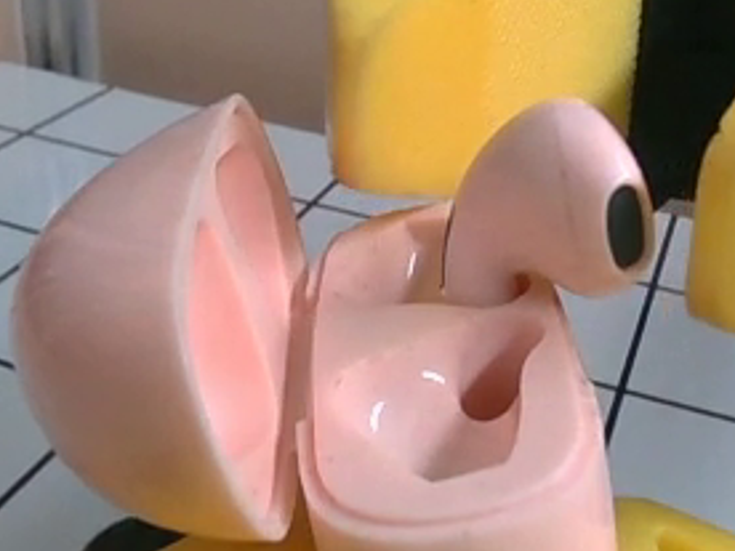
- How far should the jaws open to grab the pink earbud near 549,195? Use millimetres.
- 16 millimetres
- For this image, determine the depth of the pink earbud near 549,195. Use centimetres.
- 7.8 centimetres
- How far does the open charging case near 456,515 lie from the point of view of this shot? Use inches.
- 2.4 inches
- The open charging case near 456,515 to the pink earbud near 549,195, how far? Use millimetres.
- 25 millimetres
